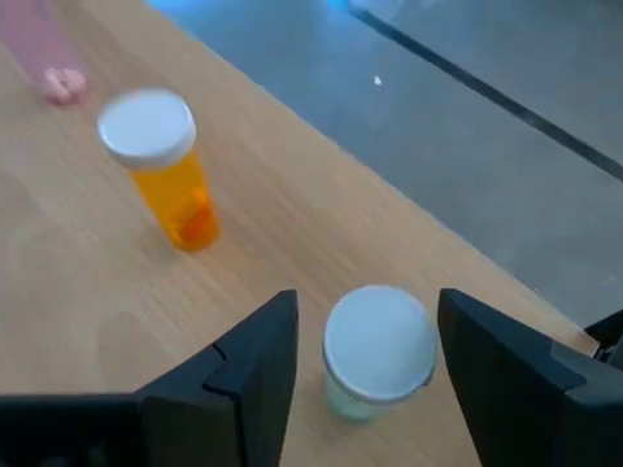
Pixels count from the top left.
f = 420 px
Give me the depth of the point at (619, 83). Report lengths in meters.
=> 1.68 m, roughly.
Does the point at (541, 275) appear closer to the camera than the pink bottle @ (35, 38) in this picture?
=> No
Between the pink bottle @ (35, 38) and the point at (541, 275), how far is it in meters?
=> Around 1.33 m.
Identify the one closer to the camera: the point at (195, 443) or the point at (3, 292).
=> The point at (195, 443), by the look of it.
